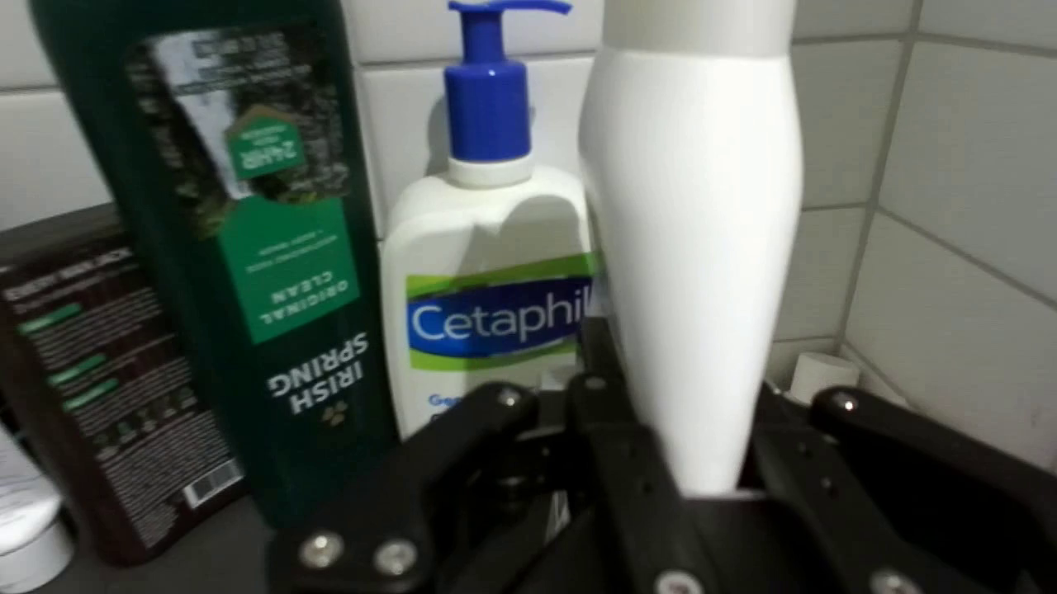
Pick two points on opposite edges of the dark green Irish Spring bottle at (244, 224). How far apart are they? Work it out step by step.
Actual size ≈ 8.0 cm
Edge pixels: (149, 267), (365, 170)
Size in pixels = √((365 − 149)² + (267 − 170)²) = 237 px
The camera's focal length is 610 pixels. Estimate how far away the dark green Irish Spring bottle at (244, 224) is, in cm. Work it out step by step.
Distance = focal length × actual size ÷ size in pixels = 610 × 8.0 ÷ 237 = 20.6 cm
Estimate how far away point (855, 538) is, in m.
0.076
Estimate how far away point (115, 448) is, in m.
0.234
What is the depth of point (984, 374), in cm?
23.0
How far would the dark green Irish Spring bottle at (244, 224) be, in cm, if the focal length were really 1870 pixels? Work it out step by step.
Distance = focal length × actual size ÷ size in pixels = 1870 × 8.0 ÷ 237 = 63.1 cm
